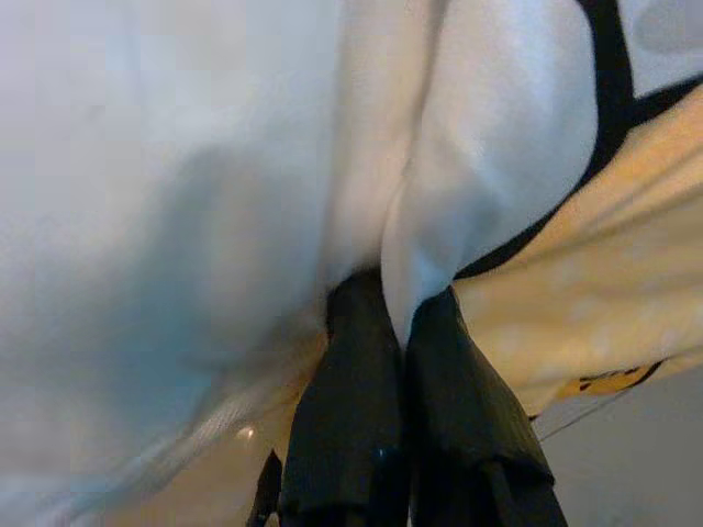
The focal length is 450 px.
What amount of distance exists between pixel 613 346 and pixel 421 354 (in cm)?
9.1

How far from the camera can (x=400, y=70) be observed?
2.67 inches

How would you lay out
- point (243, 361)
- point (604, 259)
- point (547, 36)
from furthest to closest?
point (604, 259) → point (243, 361) → point (547, 36)

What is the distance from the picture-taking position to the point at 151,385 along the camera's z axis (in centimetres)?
7.7

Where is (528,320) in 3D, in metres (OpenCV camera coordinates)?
(0.044, 0.014, 0.114)

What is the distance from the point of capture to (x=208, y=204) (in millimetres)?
65

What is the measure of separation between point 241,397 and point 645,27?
0.318 ft

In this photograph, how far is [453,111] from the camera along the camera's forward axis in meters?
0.065

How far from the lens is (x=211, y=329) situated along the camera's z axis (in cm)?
7.5

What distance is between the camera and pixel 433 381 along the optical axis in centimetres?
6.3

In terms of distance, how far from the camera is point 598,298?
117mm

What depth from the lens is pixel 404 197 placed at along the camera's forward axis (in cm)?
7.2

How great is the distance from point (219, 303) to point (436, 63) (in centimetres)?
5.1

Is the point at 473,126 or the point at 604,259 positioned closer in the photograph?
the point at 473,126

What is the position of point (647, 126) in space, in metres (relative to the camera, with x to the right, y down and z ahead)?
(0.056, -0.027, 0.086)

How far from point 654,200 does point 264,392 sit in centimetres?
9.0

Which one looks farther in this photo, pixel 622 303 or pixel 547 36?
pixel 622 303

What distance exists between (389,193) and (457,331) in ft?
0.081

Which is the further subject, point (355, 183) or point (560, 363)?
point (560, 363)

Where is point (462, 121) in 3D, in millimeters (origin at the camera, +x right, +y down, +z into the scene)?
(15, -21, 65)

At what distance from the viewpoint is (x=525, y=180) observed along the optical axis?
6.9 centimetres

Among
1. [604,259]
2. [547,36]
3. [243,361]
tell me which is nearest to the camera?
[547,36]
